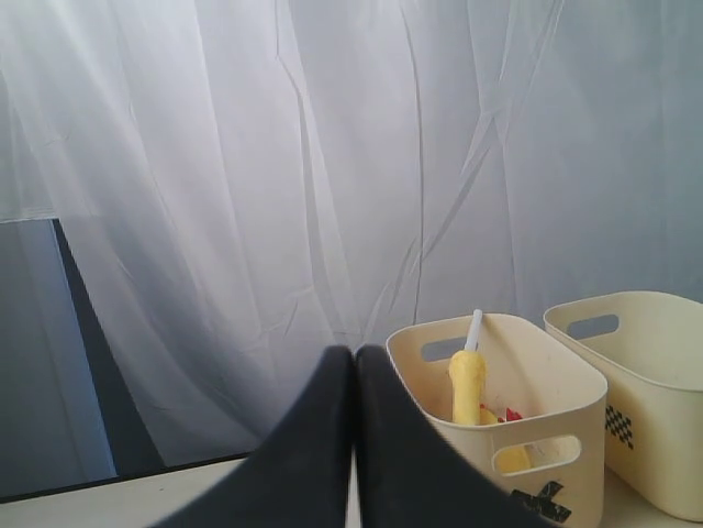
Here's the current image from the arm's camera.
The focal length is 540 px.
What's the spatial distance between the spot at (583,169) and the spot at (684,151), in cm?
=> 15.9
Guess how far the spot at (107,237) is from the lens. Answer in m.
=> 0.851
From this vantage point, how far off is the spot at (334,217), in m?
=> 0.809
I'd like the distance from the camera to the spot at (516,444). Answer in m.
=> 0.457
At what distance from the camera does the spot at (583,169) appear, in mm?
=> 828
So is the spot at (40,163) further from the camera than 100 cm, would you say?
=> nope
